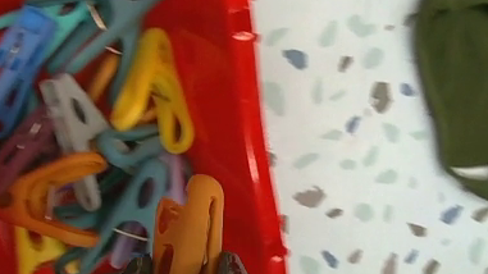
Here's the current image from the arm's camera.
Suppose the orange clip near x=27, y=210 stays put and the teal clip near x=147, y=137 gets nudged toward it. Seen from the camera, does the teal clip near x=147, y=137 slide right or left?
left
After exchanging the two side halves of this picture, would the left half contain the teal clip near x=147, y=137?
no
